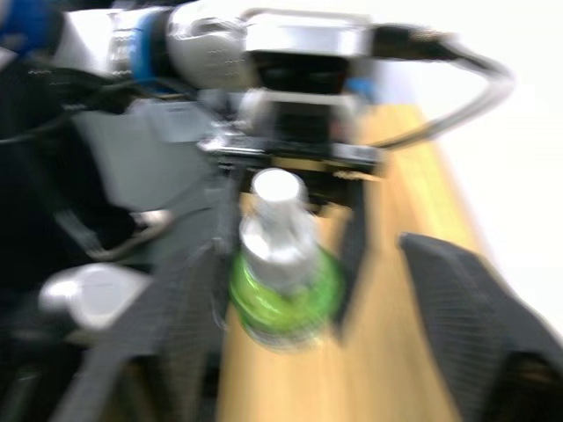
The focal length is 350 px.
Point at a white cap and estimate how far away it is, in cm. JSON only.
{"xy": [278, 233], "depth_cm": 11.3}
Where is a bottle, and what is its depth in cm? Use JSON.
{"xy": [286, 281], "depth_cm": 12.2}
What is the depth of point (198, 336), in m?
0.079
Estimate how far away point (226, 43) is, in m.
0.224
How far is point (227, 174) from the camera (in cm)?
19.3
